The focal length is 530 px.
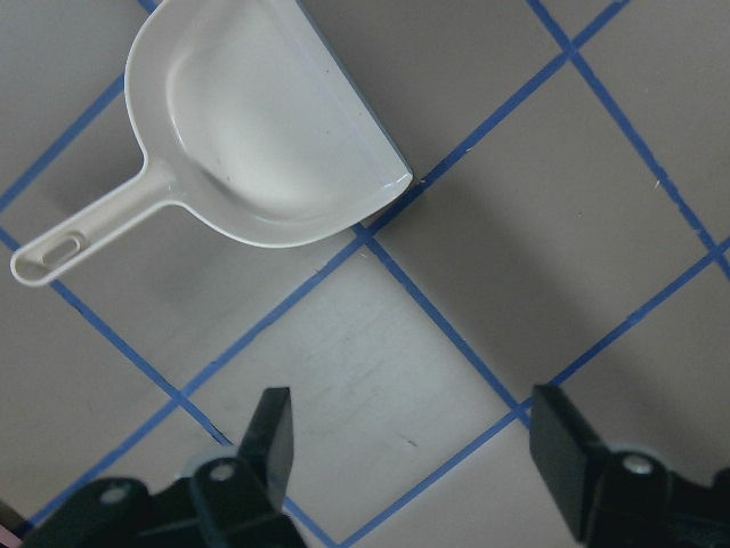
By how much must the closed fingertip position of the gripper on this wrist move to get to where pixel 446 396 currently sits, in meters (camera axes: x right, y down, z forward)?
(0.060, 0.084, 0.369)

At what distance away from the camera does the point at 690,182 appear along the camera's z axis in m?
0.492

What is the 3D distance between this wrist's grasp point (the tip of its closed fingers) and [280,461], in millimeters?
45

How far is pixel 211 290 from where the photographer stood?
493 mm

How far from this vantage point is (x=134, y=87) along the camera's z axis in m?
0.413

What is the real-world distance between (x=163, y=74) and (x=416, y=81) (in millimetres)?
211

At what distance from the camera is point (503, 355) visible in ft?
1.712

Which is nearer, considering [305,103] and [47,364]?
[305,103]

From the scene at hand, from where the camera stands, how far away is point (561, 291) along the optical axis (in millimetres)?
510

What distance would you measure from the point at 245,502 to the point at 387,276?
16.19 inches

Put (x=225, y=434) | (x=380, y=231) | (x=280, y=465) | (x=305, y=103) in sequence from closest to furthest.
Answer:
(x=280, y=465)
(x=305, y=103)
(x=380, y=231)
(x=225, y=434)

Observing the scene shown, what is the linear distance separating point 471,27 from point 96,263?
39.0cm

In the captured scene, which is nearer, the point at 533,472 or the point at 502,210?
the point at 502,210

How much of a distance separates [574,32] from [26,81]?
46.6cm

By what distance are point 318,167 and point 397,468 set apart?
12.21 inches

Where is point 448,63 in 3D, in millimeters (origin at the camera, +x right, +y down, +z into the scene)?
(64, -180, 459)

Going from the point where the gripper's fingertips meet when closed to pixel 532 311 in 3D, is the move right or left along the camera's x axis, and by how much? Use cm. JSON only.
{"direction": "right", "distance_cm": 14.0}

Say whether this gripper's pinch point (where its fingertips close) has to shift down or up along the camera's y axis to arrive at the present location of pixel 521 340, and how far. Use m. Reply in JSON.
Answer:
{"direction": "down", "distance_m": 0.028}

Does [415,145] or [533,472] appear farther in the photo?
[533,472]

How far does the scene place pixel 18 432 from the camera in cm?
51.5

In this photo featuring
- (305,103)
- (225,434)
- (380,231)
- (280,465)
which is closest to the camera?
(280,465)

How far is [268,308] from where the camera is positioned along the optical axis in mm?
500

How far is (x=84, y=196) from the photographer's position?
1.540 ft

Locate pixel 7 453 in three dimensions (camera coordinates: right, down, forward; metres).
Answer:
(-0.360, 0.178, 0.520)

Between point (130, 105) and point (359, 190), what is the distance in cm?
19.4

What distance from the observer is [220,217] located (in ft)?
1.525

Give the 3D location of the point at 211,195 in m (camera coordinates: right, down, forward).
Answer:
(-0.143, -0.067, 0.467)
